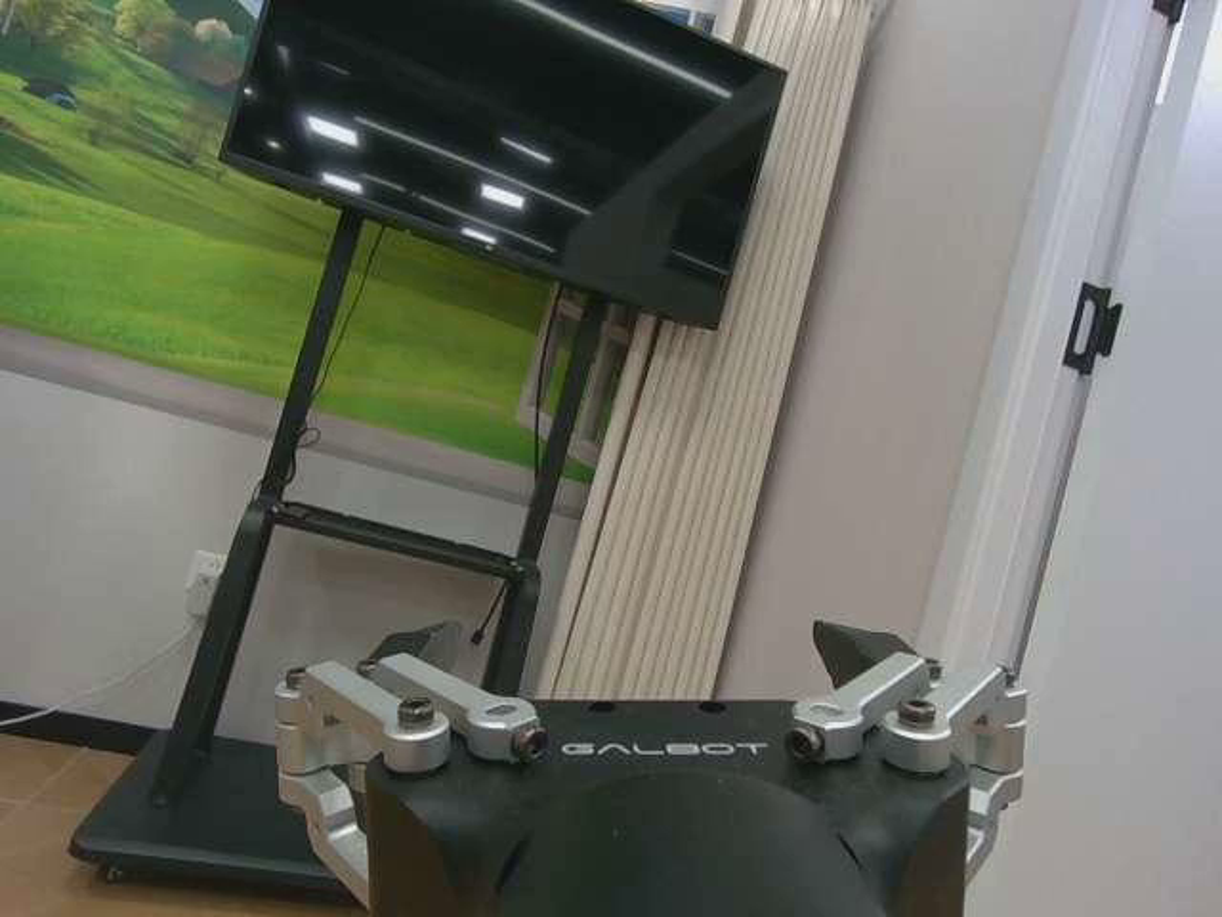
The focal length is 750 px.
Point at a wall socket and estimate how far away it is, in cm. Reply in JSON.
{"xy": [205, 568], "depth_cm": 155.0}
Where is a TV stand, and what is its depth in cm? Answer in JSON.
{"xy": [172, 816], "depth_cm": 122.4}
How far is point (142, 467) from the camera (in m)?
1.532
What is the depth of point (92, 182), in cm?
148.8
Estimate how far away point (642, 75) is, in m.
1.454
